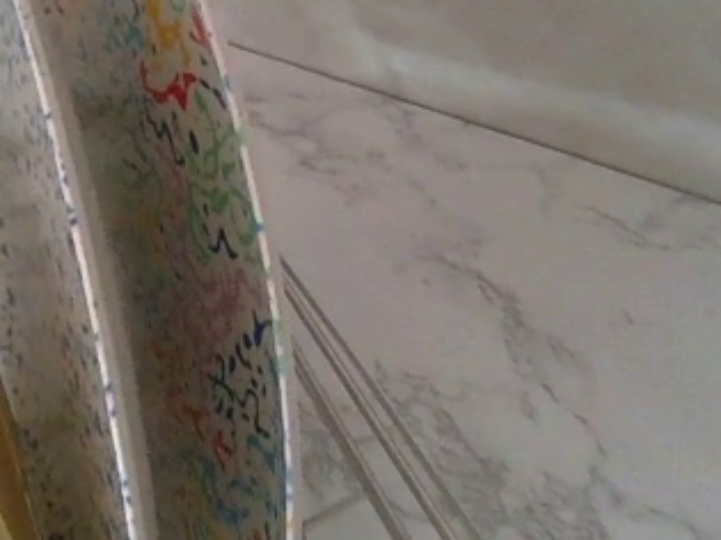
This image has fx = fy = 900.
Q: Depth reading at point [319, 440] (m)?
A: Roughly 0.363m.
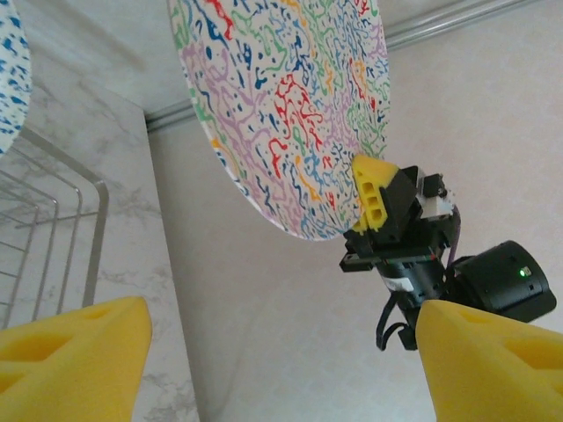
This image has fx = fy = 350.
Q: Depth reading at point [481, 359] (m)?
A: Roughly 0.065m.
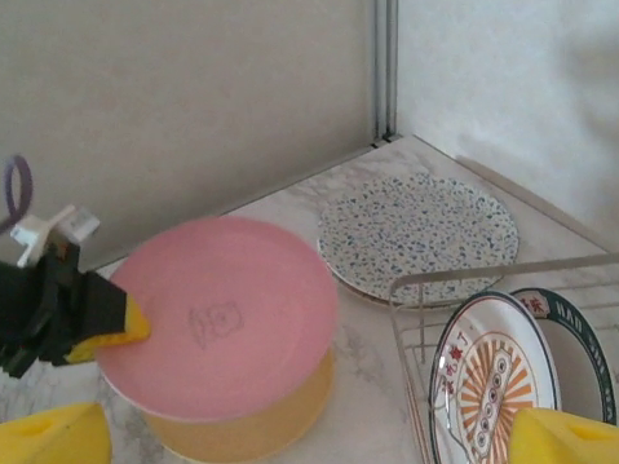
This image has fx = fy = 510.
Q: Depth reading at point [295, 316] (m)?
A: Roughly 0.420m.
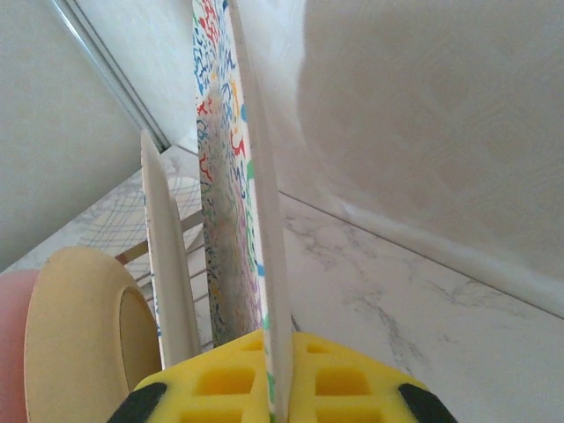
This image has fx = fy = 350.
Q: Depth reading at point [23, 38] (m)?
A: Roughly 0.606m.
